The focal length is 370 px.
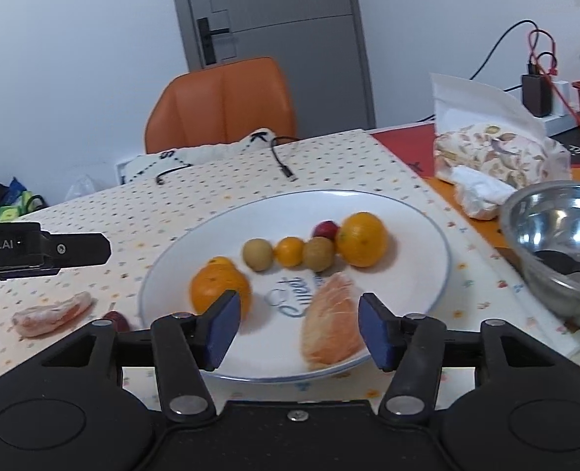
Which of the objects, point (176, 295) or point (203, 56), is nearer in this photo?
point (176, 295)

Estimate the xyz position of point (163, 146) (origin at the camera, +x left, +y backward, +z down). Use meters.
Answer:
(0.379, -1.031, -0.260)

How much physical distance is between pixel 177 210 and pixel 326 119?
1535mm

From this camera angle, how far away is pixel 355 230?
259 mm

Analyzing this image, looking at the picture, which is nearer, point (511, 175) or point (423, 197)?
point (511, 175)

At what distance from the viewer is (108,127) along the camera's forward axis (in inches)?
66.18

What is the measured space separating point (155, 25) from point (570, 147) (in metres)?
1.76

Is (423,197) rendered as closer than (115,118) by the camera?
Yes

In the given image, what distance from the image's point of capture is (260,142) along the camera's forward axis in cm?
91.8

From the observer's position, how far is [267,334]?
0.23 metres

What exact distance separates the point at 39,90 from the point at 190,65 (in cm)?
85.4

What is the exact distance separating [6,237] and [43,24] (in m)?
2.00

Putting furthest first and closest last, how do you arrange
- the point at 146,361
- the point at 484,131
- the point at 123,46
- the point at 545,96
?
the point at 123,46, the point at 545,96, the point at 484,131, the point at 146,361

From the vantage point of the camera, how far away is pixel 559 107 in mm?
454

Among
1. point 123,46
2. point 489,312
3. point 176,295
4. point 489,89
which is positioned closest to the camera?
point 489,312

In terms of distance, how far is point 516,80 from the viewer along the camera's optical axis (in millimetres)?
748

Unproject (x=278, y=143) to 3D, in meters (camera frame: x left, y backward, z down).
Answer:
(0.030, -0.938, -0.239)

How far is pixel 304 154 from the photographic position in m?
0.56

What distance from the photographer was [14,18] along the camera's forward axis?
50.50 inches

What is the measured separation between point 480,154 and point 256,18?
1.60m

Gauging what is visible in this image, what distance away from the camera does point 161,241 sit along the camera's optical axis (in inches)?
15.35

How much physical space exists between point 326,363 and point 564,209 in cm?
20.8

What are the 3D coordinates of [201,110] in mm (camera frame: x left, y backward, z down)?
(268, -1037, -371)
